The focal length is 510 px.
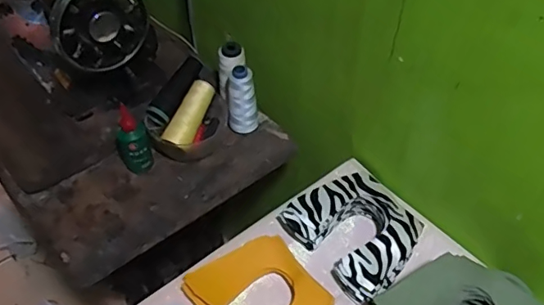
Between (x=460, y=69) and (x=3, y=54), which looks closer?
(x=460, y=69)

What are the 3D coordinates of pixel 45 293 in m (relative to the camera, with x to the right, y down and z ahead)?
(-0.642, 0.402, 1.437)

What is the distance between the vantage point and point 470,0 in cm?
50.3

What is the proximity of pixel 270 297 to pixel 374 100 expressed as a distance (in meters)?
0.298

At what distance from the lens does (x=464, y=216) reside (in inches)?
25.65

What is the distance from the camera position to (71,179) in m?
0.762

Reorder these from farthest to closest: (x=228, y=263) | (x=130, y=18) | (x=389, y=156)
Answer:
1. (x=130, y=18)
2. (x=389, y=156)
3. (x=228, y=263)

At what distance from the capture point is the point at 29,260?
1.542 m

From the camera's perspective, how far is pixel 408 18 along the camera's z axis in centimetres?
57.9

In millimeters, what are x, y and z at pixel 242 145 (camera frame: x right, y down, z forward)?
(-47, -9, 810)

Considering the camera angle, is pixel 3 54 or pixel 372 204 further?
pixel 3 54

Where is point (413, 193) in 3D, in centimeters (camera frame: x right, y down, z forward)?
(19.7, 5.8, 70.0)

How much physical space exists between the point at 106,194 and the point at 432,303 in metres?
0.478

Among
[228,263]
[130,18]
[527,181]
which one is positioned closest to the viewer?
[527,181]

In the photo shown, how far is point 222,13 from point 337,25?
1.000 ft

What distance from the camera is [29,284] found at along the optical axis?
1.451 m

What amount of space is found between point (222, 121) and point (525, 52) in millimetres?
464

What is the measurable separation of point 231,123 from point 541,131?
18.08 inches

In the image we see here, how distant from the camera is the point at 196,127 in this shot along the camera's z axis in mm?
778

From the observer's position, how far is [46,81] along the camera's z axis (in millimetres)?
889

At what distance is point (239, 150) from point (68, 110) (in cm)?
28.5

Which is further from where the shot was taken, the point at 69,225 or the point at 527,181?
the point at 69,225

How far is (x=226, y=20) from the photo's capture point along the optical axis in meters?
0.927
